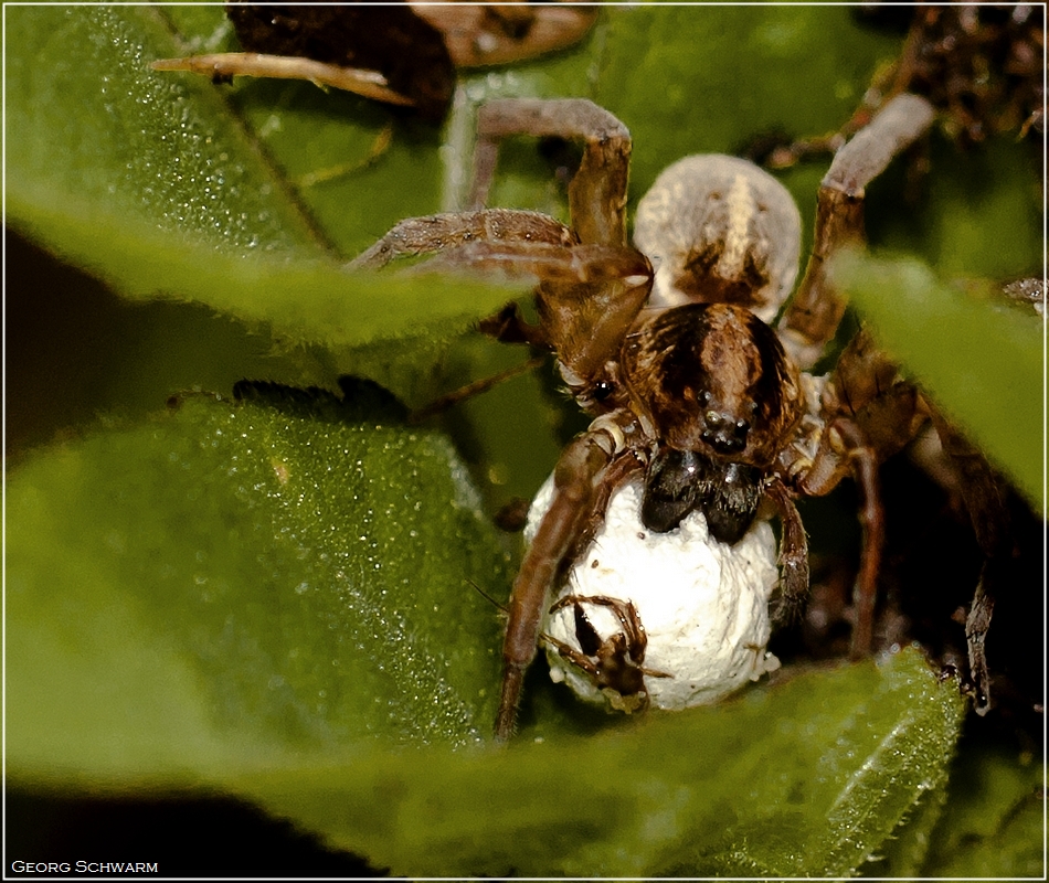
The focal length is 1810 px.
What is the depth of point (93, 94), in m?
0.042
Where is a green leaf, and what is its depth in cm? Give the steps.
Location: (245, 595)
Edges: (11, 626), (506, 560)
Apparent size = √((506 − 11)² + (626 − 560)²) = 499 px
True size ≈ 1.0 cm
Distance = focal length × true size / apparent size = 1810 × 1.0 / 499 = 3.6 cm
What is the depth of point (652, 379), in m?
0.047
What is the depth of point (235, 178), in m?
0.044
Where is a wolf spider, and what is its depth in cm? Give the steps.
Location: (687, 346)
Edges: (541, 103), (983, 694)
Apparent size = √((983 − 541)² + (694 − 103)²) = 738 px
True size ≈ 1.9 cm
Distance = focal length × true size / apparent size = 1810 × 1.9 / 738 = 4.7 cm
